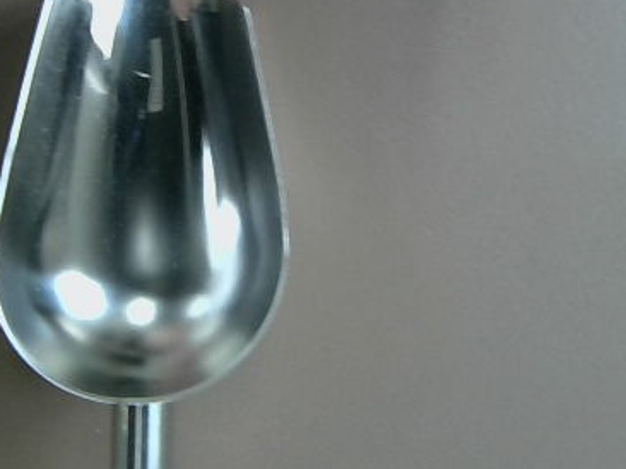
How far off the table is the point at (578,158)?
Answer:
About 0.000 m.
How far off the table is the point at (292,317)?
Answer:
About 0.000 m.
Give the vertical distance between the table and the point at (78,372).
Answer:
About 0.042 m.
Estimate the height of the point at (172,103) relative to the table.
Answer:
About 0.018 m.
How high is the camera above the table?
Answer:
About 0.296 m.
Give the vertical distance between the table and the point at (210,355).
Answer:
About 0.036 m.
